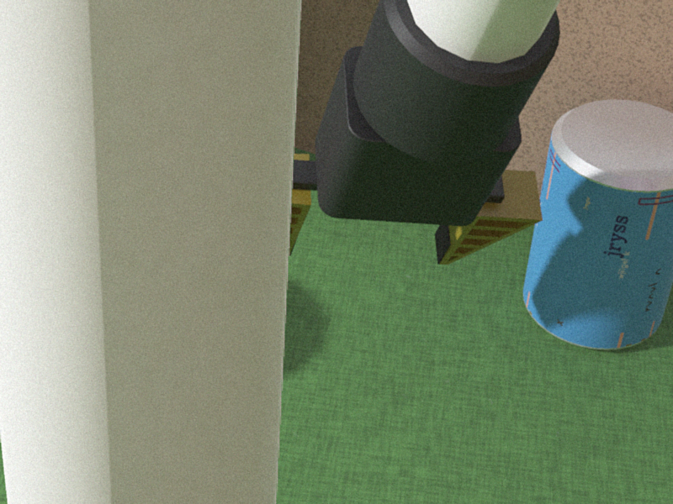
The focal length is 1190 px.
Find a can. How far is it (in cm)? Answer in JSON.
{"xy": [604, 226], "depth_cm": 55.9}
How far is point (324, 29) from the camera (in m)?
0.679
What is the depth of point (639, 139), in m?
0.567
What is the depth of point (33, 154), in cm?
15.7
